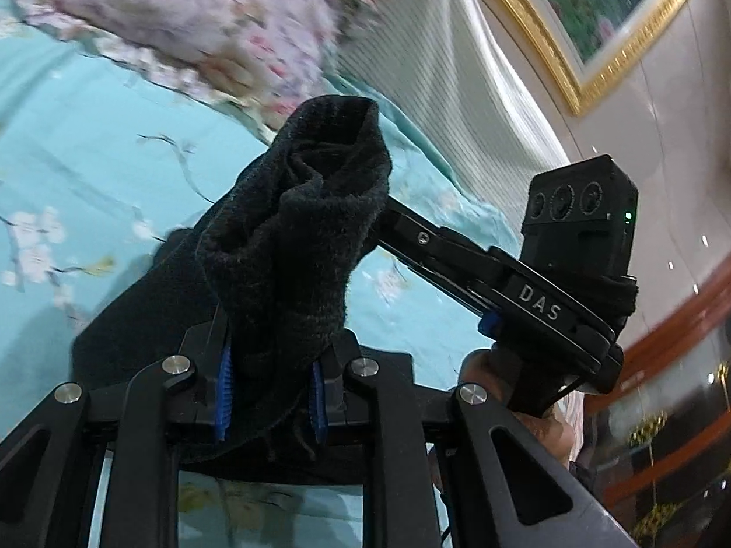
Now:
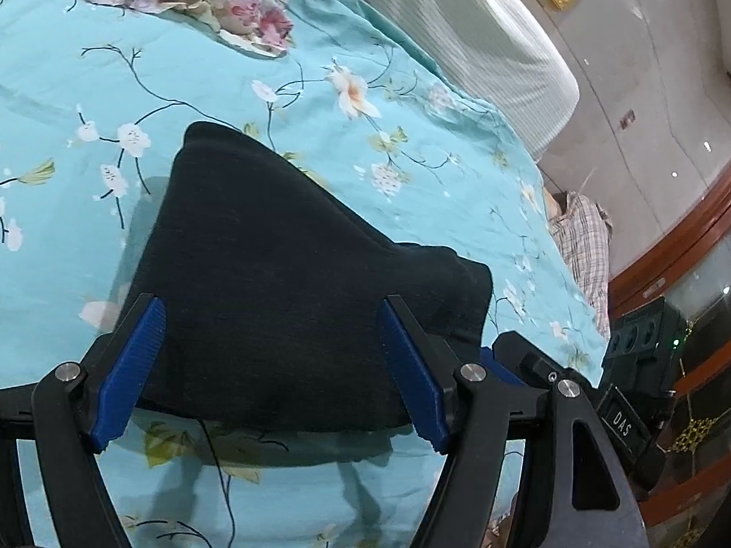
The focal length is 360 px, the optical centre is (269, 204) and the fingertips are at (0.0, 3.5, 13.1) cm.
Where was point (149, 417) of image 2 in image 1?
[181, 478]
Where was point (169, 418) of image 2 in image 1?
[197, 478]
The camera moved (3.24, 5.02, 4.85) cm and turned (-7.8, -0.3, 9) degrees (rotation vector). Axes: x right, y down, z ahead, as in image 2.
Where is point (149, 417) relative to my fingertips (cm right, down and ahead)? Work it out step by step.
Same point in image 1: (181, 478)
Lens distortion: too large to triangulate
Depth ≈ 15.1 cm
Right of the camera ≈ -6.1 cm
Down from the camera ≈ 10.7 cm
Offset = (right, down, depth) − fingertips = (-6.1, 10.7, 15.1) − (0.0, 3.5, 13.1) = (-6.1, 7.2, 2.0) cm
Would closing now pinch that exact spot? no
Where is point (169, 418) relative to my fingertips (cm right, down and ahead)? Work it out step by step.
Same point in image 1: (197, 478)
Lens distortion: too large to triangulate
Depth ≈ 15.6 cm
Right of the camera ≈ -5.1 cm
Down from the camera ≈ 11.0 cm
Offset = (right, down, depth) − fingertips = (-5.1, 11.0, 15.6) − (0.0, 3.5, 13.1) = (-5.1, 7.5, 2.5) cm
Would closing now pinch that exact spot? no
